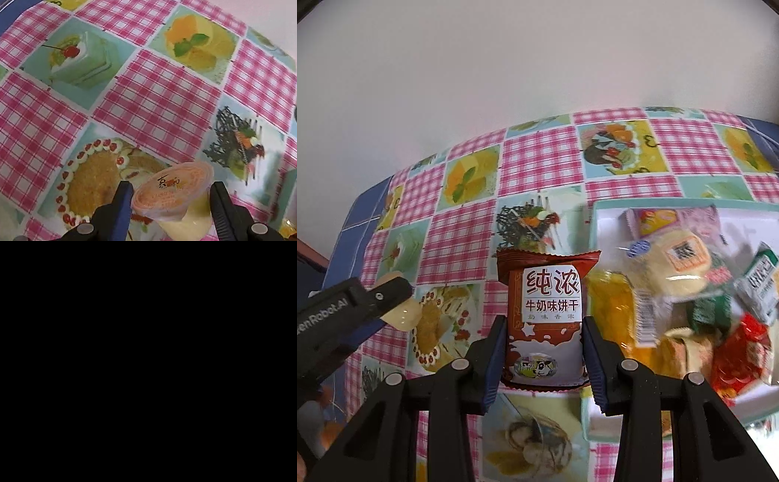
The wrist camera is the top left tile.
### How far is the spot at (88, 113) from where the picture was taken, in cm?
23.8 cm, roughly.

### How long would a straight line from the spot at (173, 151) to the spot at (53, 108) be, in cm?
Estimated: 14.3 cm.

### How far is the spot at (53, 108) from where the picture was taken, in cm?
It's 23.2 cm away.

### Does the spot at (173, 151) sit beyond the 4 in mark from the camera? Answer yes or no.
Yes.

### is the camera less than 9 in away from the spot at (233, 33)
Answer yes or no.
No.

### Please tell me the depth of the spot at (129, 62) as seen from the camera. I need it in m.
Estimated at 0.278 m.

